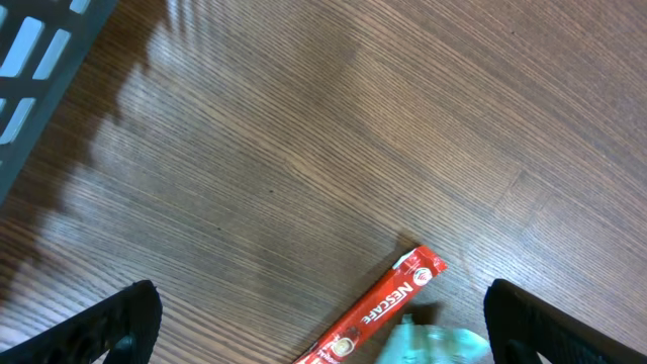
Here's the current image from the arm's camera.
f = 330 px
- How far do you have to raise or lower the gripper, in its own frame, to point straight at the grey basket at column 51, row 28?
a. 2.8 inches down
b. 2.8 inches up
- b
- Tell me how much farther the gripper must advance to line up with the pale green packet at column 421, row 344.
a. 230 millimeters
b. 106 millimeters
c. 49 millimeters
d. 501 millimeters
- b
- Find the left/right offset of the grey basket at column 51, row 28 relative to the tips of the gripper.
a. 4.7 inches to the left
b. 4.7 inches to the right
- a
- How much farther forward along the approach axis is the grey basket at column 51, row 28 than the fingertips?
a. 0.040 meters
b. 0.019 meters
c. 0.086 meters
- c
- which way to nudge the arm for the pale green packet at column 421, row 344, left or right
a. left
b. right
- b
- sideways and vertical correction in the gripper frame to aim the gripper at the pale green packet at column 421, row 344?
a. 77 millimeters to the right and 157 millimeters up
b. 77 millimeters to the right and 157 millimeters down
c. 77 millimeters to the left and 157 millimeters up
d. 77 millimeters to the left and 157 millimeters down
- b
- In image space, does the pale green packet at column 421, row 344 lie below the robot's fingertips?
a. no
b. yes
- b
